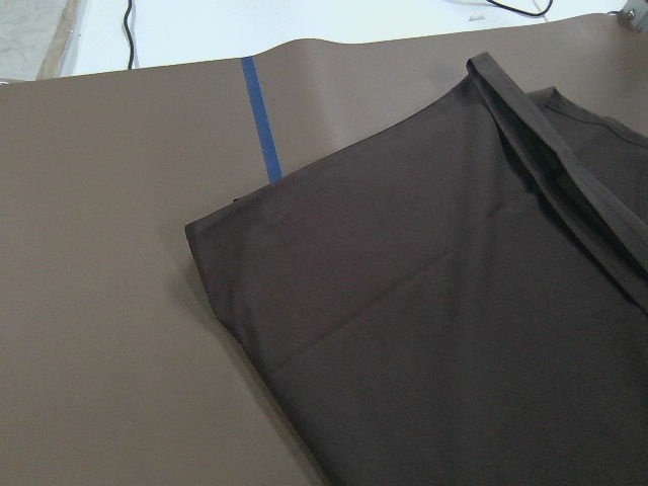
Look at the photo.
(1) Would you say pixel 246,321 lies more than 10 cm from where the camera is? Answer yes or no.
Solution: yes
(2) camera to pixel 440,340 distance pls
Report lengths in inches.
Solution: 11.8
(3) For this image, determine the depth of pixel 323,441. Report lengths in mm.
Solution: 266
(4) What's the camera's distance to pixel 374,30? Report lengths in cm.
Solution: 57.4
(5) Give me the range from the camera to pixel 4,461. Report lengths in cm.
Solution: 25.1
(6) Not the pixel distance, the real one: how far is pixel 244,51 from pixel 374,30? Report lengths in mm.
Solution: 161
